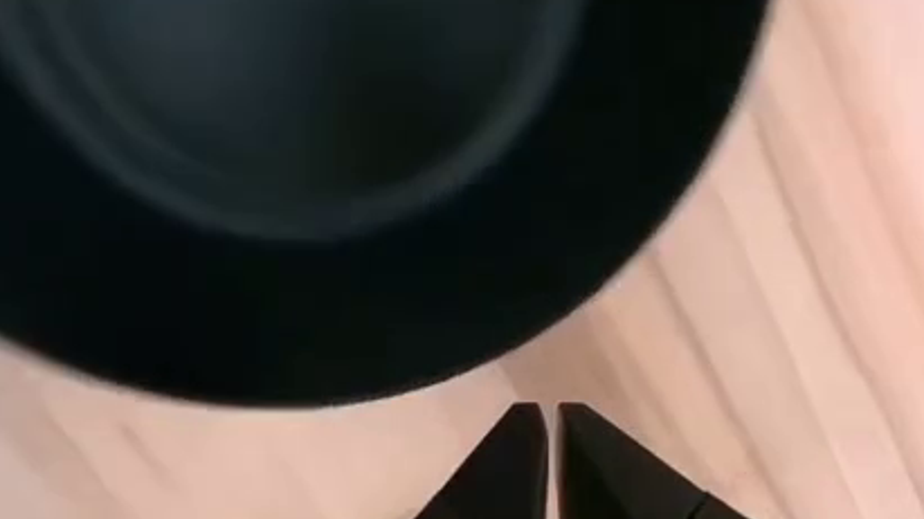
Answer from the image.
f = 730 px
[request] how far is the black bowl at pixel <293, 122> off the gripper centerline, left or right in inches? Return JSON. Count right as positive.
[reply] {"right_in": -2.3}
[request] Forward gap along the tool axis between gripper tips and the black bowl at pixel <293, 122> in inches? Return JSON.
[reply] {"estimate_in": 3.2}
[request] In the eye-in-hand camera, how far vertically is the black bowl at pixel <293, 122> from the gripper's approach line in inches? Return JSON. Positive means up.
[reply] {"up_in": 1.4}
